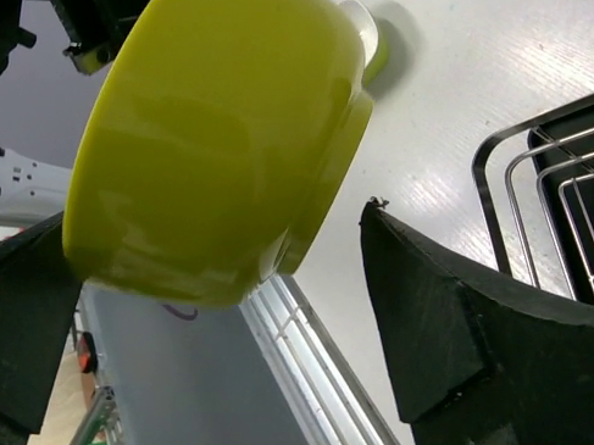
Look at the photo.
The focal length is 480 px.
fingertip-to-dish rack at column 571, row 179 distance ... 0.291m.
